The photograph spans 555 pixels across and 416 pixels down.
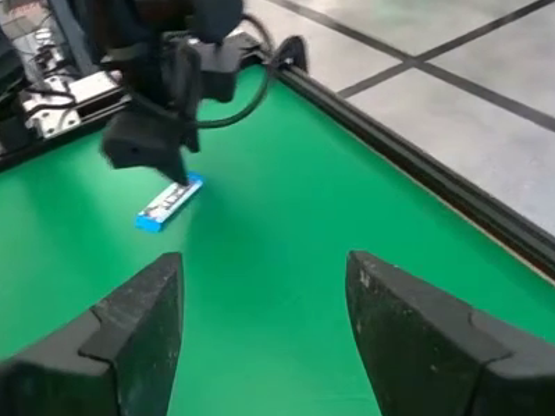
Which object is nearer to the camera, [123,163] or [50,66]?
[123,163]

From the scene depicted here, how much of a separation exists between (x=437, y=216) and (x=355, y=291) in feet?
1.14

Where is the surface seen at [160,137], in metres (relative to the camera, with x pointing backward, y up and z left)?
(-0.363, 0.058, 0.096)

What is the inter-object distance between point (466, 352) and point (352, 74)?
2292mm

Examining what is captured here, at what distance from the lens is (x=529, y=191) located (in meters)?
1.57

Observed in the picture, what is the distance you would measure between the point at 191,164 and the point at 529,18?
2443mm

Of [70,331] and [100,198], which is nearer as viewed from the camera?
[70,331]

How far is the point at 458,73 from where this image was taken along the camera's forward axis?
83.35 inches

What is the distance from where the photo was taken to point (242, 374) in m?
0.34

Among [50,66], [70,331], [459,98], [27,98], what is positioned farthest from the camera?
[50,66]

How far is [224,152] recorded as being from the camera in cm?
53.4

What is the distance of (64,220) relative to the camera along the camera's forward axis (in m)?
0.48

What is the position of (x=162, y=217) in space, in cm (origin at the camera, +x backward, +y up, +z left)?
(-46.5, -1.0, 12.2)

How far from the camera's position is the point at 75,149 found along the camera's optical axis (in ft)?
1.91

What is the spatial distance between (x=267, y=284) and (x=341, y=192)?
0.422ft

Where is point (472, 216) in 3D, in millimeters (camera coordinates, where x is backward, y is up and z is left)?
(-417, -7, -167)

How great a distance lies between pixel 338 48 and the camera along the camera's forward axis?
2441 mm

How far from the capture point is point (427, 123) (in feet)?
6.18

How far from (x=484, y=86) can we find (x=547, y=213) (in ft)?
2.42

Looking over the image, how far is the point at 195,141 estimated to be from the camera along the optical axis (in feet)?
1.62

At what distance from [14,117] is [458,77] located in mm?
1965

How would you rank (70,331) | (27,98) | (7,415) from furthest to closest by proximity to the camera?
(27,98), (70,331), (7,415)

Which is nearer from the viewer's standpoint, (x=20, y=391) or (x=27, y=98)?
(x=20, y=391)
